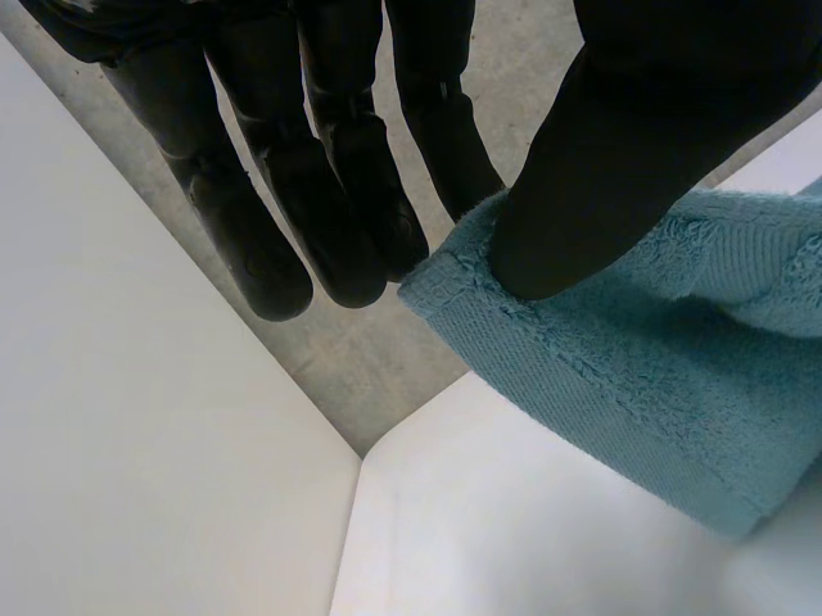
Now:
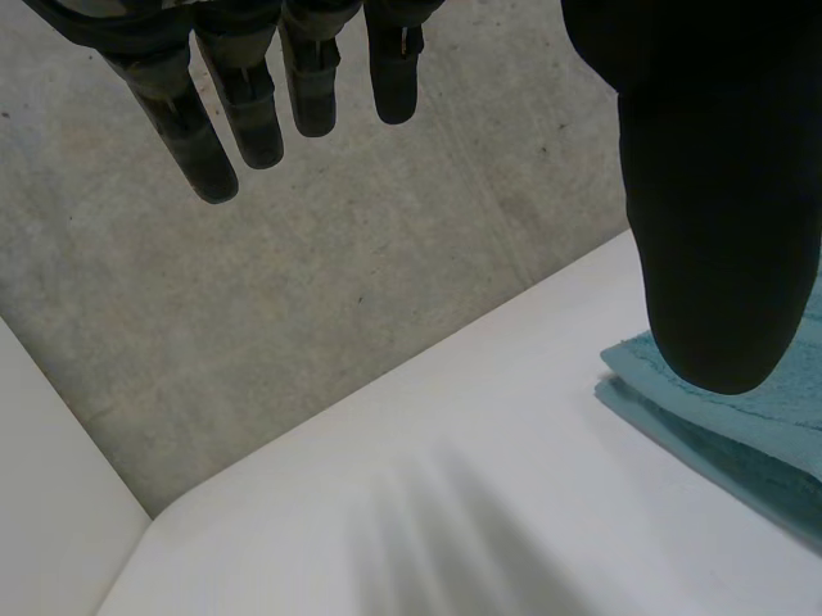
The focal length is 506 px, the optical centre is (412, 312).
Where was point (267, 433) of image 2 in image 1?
[455, 370]
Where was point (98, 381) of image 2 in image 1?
[297, 336]
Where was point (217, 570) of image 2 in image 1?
[453, 489]
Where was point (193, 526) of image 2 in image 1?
[408, 457]
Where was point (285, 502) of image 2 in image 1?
[500, 425]
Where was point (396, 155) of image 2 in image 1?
[552, 66]
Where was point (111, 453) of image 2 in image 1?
[317, 401]
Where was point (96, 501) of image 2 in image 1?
[318, 441]
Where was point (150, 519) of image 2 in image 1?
[361, 458]
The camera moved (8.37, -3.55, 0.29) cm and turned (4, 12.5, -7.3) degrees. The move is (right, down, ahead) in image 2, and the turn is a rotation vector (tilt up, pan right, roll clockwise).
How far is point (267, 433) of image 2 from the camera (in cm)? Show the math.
In image 1: (455, 370)
Lens distortion: small
With the camera's turn undone = (455, 370) rotated by (-4, -12.5, 7.3) degrees = (334, 405)
Shift in x = 334 - 267 = 67 px
Pixels from centre = 334 - 412 = -78 px
Depth = (focal length * move right - pixels from centre * move ahead) / shift = (506 * 8.37 - (-78) * 0.29) / 67 = (4235.22 - (-22.62)) / 67 = 4257.84 / 67 = 63.5 cm
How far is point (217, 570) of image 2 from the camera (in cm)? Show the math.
In image 1: (453, 489)
Lens distortion: small
With the camera's turn undone = (453, 489) rotated by (-4, -12.5, 7.3) degrees = (316, 529)
Shift in x = 316 - 217 = 99 px
Pixels from centre = 316 - 412 = -96 px
Depth = (focal length * move right - pixels from centre * move ahead) / shift = (506 * 8.37 - (-96) * 0.29) / 99 = (4235.22 - (-27.84)) / 99 = 4263.06 / 99 = 43.1 cm
